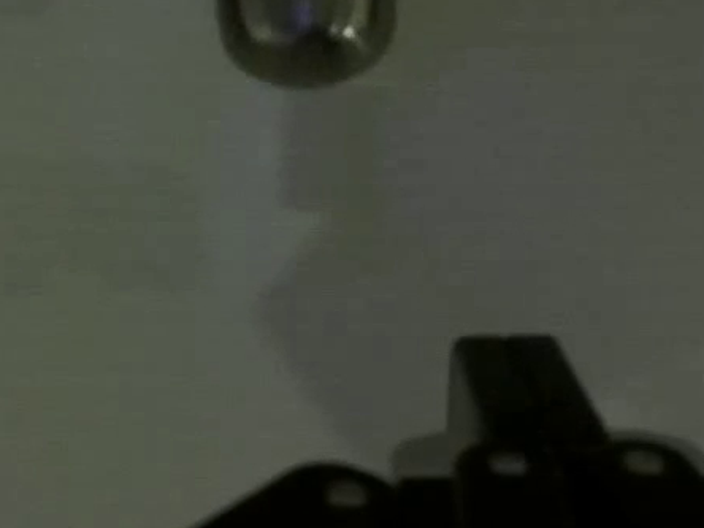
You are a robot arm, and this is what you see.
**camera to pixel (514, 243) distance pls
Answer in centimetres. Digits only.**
32.9

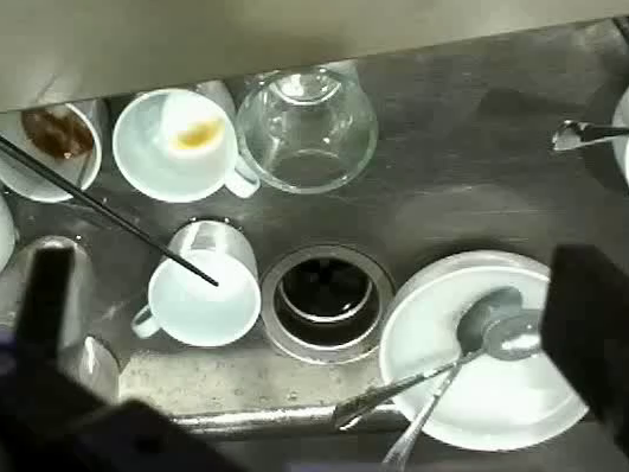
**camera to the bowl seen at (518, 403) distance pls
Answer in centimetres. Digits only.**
71.6

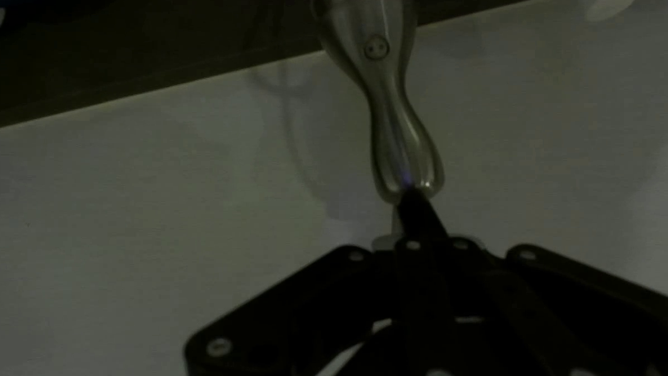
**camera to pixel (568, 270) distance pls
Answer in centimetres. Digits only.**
11.1

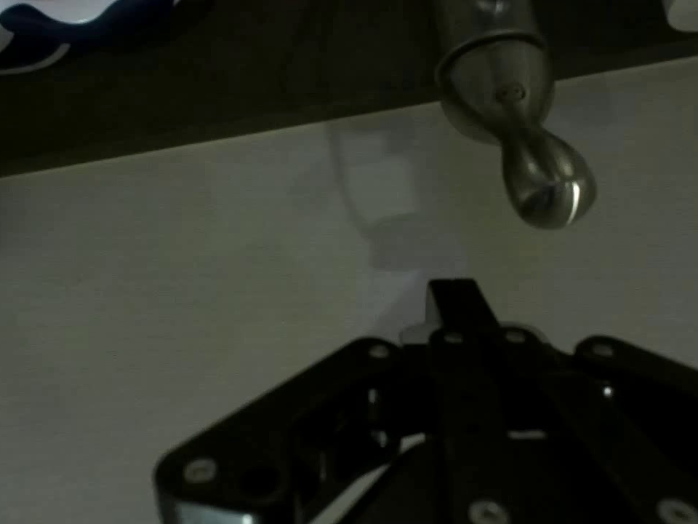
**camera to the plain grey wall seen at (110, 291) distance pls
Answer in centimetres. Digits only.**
37.3

